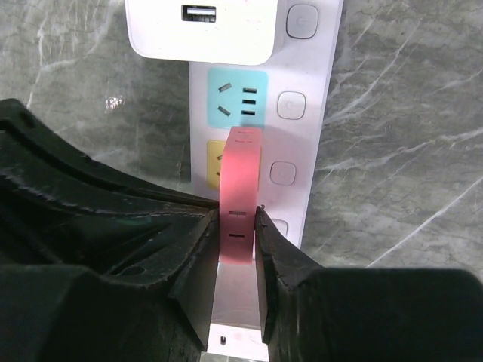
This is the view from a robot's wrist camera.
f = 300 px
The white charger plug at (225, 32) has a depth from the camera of 10 centimeters.
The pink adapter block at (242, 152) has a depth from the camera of 13 centimeters.
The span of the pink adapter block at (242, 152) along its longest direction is 7 centimeters.
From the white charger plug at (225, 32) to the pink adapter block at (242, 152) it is 5 centimeters.
